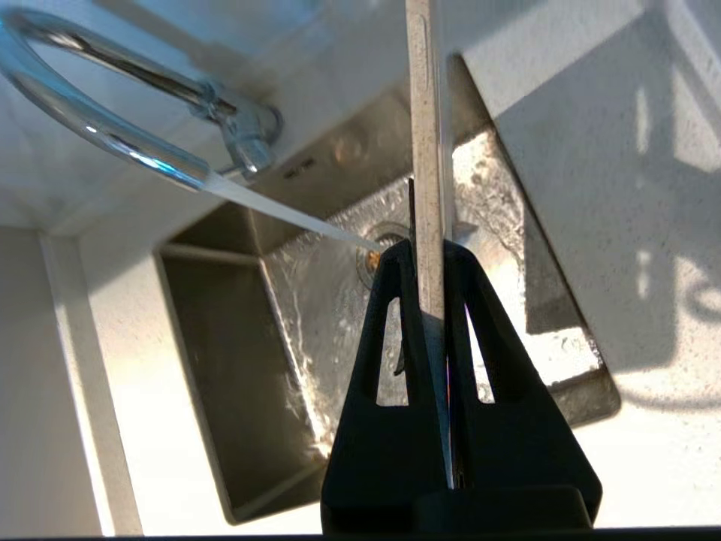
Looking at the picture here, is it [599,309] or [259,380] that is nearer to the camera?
[599,309]

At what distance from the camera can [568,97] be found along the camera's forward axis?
446mm

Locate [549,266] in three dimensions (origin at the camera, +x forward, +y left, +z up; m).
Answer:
(0.455, -0.180, 0.004)

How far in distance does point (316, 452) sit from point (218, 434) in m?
0.197

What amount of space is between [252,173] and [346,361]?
360 mm

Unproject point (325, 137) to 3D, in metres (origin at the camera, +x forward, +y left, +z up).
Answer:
(0.600, 0.042, 0.162)

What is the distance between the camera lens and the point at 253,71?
57.9cm

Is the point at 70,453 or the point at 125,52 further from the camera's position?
the point at 70,453

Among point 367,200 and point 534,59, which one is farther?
point 367,200

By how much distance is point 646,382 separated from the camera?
1.289ft

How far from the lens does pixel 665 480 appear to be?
38.1 centimetres

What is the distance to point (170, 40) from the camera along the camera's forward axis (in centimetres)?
50.6

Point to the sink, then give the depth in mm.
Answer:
[215,421], 705 mm

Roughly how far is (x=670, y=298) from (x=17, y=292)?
85.7cm

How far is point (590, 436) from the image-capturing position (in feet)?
1.353

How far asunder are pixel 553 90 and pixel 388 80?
0.186 metres

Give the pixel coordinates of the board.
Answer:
(429, 150)

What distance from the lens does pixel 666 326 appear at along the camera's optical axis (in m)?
0.389

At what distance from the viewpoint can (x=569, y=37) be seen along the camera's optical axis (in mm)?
451
